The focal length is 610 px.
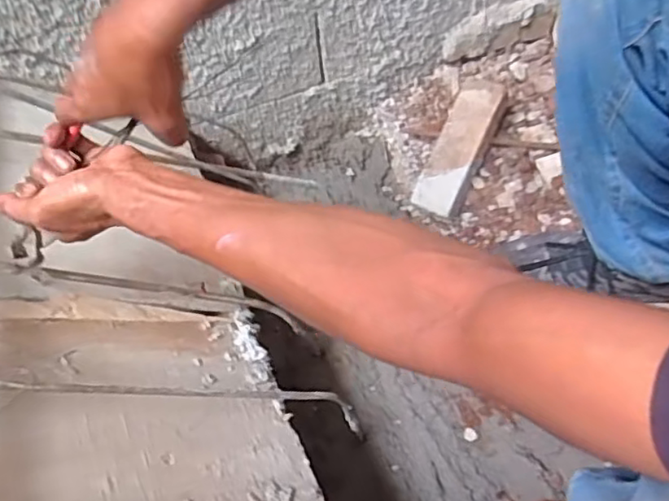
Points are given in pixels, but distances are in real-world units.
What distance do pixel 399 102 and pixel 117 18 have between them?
661 millimetres

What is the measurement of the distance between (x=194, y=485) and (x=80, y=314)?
0.195 metres

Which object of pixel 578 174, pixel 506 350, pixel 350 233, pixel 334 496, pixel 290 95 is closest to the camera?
pixel 506 350

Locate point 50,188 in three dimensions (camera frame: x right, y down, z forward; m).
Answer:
(-0.220, -0.048, 0.473)

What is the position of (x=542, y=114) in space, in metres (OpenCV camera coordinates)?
(0.314, -0.206, 0.920)

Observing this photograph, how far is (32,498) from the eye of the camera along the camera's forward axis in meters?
0.433

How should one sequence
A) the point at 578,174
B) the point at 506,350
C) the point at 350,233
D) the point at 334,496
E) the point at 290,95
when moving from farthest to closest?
the point at 290,95 > the point at 334,496 > the point at 578,174 > the point at 350,233 > the point at 506,350

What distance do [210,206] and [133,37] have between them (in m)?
0.123

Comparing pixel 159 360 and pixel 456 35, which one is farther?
pixel 456 35

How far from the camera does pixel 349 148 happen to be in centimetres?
103.5

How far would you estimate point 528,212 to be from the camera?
848mm

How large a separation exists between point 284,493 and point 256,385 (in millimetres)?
115

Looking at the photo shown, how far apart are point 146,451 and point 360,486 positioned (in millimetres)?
301

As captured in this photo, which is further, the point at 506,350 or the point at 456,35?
the point at 456,35

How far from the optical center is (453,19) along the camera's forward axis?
0.940 meters

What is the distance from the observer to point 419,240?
1.251ft

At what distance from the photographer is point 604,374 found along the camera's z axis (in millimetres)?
252

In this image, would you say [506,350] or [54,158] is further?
[54,158]

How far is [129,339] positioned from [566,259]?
1.597ft

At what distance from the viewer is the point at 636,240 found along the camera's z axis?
0.612 m

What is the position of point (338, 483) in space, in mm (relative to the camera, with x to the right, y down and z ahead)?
(5, 273, 713)

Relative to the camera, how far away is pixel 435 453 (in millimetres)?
736

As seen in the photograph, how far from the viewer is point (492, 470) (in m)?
0.714
